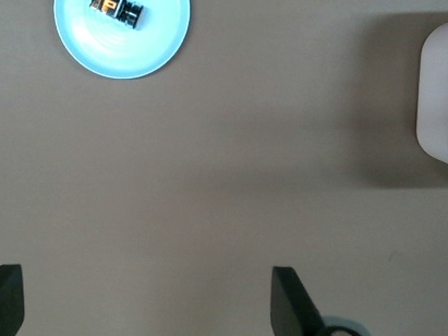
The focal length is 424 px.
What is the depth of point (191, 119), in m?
0.614
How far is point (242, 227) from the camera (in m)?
0.638
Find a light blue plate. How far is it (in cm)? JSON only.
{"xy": [132, 51], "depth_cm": 59.4}
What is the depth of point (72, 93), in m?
0.607
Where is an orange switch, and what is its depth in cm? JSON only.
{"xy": [117, 5], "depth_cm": 55.4}
